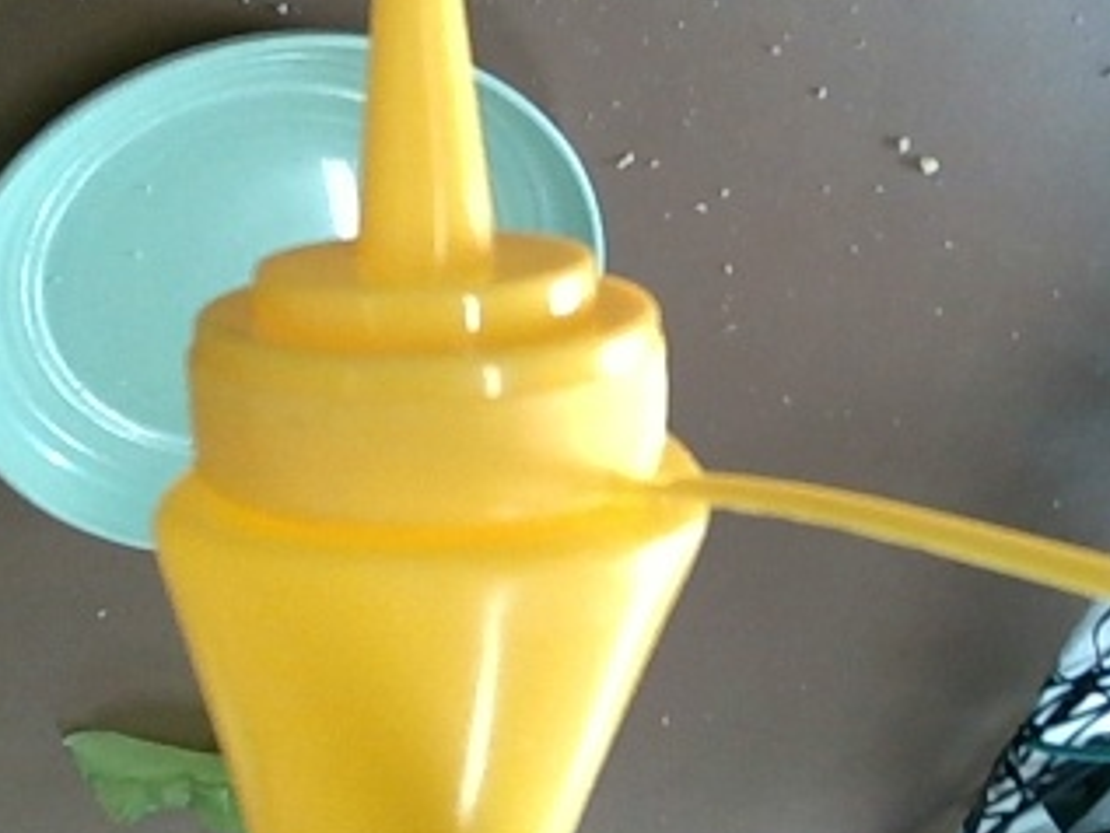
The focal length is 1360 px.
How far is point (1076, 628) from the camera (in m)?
0.81
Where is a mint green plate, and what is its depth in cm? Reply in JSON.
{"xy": [215, 162], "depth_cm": 38.3}
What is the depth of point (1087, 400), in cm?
64.3
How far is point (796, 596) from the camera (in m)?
0.67
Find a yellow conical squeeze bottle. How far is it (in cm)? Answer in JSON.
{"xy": [425, 554], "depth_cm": 10.1}
